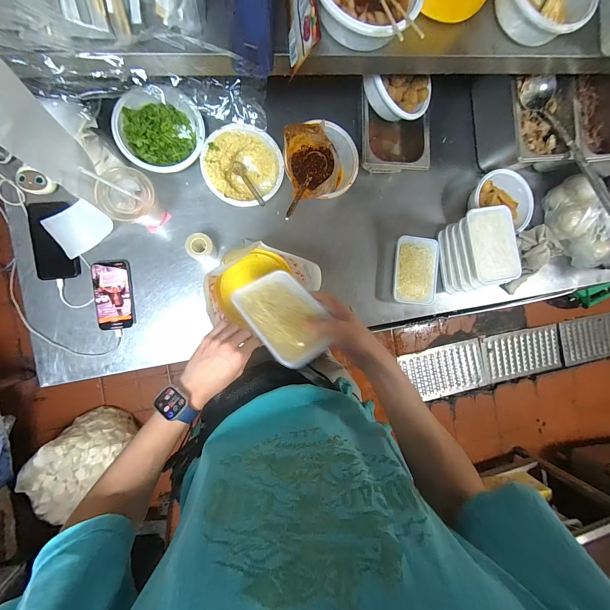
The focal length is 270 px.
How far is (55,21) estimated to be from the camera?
1.122 feet

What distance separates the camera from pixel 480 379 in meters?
1.68

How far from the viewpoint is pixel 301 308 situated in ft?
1.46

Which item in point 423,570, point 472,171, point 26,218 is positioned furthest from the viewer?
point 472,171

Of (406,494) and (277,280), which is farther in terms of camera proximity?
(277,280)

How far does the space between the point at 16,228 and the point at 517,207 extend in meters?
1.17

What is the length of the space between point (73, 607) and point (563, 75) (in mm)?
1157

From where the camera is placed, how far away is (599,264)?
0.77m

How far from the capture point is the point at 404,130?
653 mm

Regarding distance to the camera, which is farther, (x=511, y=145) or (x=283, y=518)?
(x=511, y=145)

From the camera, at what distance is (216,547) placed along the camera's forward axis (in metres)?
0.24

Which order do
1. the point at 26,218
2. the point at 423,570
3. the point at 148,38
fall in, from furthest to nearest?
the point at 26,218 → the point at 148,38 → the point at 423,570

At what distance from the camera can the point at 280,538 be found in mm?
243

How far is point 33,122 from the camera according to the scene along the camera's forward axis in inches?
14.35

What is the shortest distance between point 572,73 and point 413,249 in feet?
1.61

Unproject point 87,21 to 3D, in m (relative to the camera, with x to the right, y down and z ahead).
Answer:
(-0.284, -0.371, 0.354)

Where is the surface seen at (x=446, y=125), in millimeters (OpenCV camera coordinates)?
(367, -465, 698)

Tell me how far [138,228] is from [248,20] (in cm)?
42.5

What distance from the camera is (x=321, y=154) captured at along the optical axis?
24.41 inches

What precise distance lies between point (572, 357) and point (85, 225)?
2.52 meters

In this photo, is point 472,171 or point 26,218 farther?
point 472,171

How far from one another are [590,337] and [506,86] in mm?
1907

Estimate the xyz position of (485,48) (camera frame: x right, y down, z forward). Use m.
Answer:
(0.330, -0.470, 0.489)
